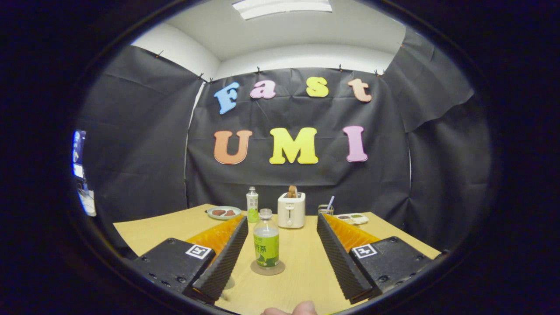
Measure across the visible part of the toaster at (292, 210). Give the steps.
Real size ≈ 12.5 cm
Edge pixels: (277, 210), (305, 210)
Size in the image = 305 - 277 = 28 px
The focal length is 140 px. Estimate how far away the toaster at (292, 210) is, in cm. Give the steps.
Distance = focal length · real size / size in the image = 140 · 12.5 / 28 = 62.5 cm
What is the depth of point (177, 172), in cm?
96.7
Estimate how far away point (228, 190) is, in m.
0.954
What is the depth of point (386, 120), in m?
0.777
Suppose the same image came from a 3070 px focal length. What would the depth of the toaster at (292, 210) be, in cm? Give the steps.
Distance = focal length · real size / size in the image = 3070 · 12.5 / 28 = 1370.5 cm
